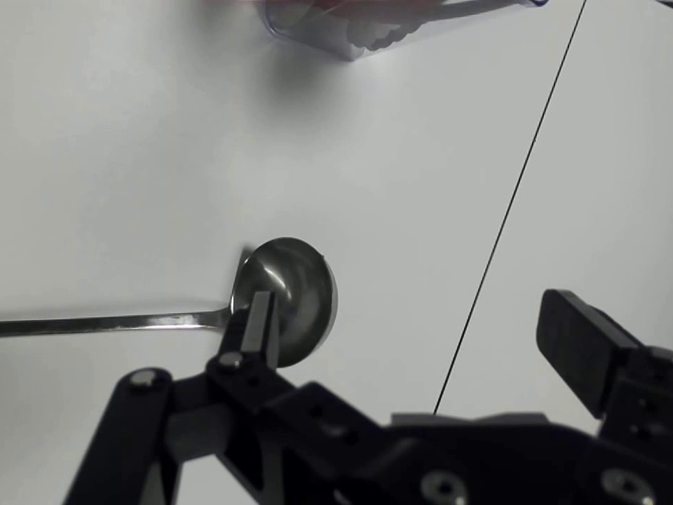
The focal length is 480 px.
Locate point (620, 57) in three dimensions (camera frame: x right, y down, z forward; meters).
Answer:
(0.400, -0.276, 0.696)

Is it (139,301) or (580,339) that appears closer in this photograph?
(580,339)

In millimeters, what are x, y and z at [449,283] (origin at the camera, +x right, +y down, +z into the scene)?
(118, 33, 512)

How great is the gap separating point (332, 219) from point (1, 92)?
0.243m

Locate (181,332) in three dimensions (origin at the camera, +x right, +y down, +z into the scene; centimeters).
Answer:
(-11.0, 5.6, 33.4)

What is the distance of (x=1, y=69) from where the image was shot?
0.256 metres

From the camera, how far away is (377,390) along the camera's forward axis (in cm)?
46.1

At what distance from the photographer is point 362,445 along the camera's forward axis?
3.24 inches

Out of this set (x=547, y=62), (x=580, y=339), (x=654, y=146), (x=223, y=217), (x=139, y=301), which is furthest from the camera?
(x=654, y=146)

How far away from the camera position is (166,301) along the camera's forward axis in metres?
0.325

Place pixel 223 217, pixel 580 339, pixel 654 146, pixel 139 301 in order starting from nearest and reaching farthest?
pixel 580 339 → pixel 139 301 → pixel 223 217 → pixel 654 146

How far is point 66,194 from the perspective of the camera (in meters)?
0.281

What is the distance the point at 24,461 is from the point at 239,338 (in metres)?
0.246

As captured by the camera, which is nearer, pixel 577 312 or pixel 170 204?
pixel 577 312

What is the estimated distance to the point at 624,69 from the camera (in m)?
0.709

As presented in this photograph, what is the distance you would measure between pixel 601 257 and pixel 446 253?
0.351 m

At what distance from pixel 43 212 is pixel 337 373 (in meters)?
0.265

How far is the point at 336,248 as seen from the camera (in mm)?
413

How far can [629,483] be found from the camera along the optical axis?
0.240ft

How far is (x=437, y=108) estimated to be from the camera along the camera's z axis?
0.476 meters

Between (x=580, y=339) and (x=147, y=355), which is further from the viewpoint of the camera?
(x=147, y=355)

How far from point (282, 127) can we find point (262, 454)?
1.003 feet
